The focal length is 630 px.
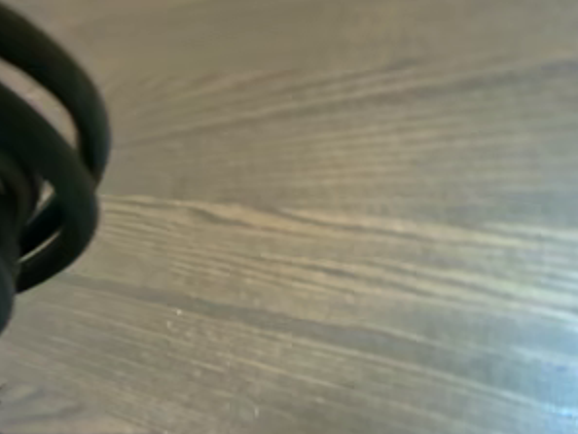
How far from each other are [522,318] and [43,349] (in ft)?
1.188

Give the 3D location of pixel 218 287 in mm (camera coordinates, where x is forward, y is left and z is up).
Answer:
(445, 49, -48)

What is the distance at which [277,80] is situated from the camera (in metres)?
0.499

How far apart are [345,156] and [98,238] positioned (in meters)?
0.226

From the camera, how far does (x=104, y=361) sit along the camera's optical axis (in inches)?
18.50

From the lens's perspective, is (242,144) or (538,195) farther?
(242,144)

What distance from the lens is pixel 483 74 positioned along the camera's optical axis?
1.336 ft

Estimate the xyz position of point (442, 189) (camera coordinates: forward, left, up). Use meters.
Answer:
(0.389, -0.095, 0.017)

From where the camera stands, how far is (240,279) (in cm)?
43.8

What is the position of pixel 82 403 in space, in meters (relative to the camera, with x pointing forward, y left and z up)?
(0.464, 0.148, -0.134)

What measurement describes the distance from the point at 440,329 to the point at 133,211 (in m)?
0.276

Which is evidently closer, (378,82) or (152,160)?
(378,82)

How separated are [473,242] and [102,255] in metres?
0.300

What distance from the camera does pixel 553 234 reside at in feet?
1.134

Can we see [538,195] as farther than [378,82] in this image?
No

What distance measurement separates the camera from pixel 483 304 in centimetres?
35.0

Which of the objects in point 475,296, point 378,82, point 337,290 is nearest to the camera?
point 475,296

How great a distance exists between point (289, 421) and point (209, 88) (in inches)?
11.31

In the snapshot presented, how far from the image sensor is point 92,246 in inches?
20.74

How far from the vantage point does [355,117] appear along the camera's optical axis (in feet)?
1.461

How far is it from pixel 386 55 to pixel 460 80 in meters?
0.064

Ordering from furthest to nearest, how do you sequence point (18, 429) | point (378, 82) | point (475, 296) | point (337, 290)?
point (18, 429), point (378, 82), point (337, 290), point (475, 296)

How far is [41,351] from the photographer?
506 mm
